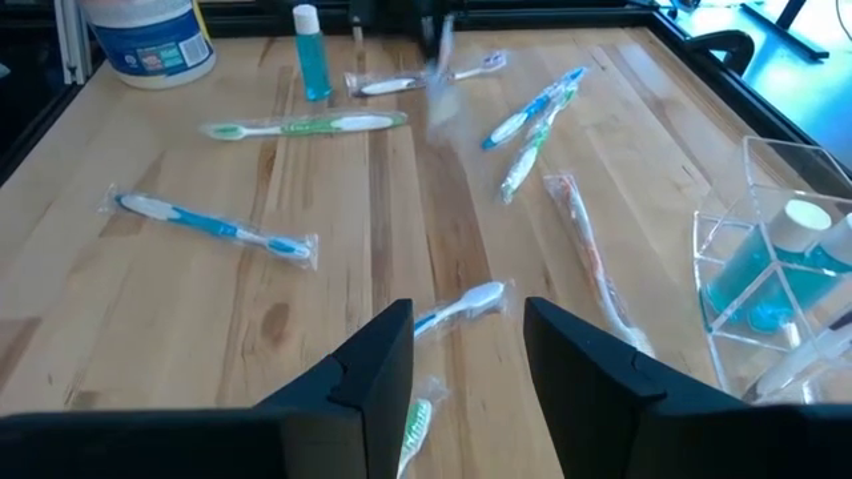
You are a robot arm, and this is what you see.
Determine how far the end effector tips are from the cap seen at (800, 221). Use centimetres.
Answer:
Around 22 centimetres.
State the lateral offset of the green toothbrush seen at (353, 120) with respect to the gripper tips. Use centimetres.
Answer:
Left by 9 centimetres.
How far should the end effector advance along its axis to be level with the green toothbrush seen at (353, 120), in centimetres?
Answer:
Around 35 centimetres.
